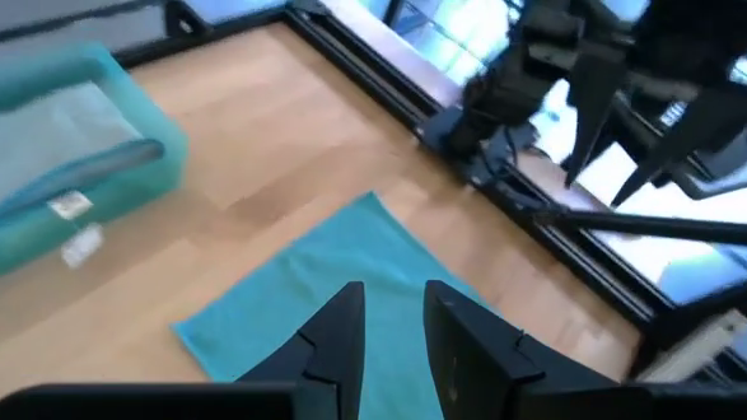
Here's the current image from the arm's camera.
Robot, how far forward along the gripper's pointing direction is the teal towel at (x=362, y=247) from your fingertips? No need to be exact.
Approx. 36 centimeters
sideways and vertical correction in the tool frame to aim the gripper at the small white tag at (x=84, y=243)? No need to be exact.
Left by 24 centimeters; down by 7 centimeters
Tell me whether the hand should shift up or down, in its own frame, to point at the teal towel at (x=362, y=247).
Down
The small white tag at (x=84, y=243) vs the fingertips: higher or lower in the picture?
Higher
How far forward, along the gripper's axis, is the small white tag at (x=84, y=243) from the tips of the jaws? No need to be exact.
Approx. 23 centimeters
